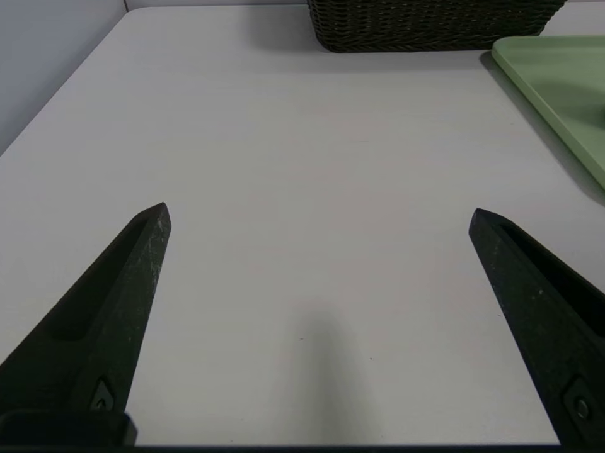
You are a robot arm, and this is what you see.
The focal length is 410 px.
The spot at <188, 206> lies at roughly 0.260 m from the camera.
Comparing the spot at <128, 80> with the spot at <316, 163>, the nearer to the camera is the spot at <316, 163>.
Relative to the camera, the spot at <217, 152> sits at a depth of 0.303 m.
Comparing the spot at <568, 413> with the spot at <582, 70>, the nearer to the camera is the spot at <568, 413>.
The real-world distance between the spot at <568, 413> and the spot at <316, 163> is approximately 0.232 m.
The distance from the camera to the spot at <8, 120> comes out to 0.325 m.
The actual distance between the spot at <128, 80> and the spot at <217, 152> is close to 0.163 m.
